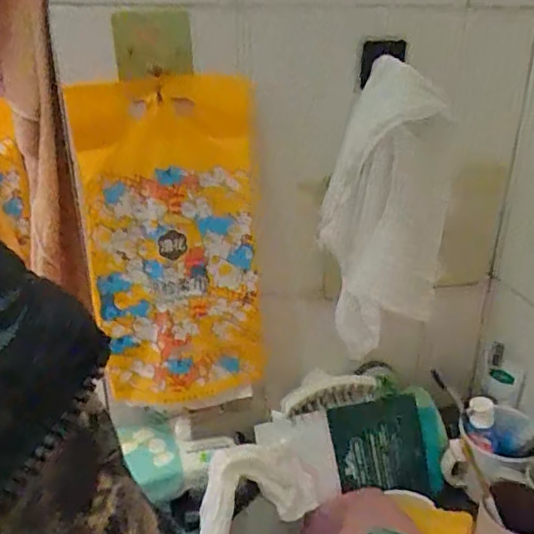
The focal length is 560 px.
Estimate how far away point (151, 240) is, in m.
0.589
